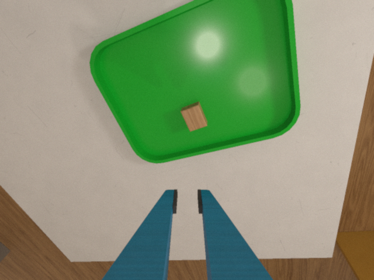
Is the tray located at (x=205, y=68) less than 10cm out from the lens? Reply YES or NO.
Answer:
NO
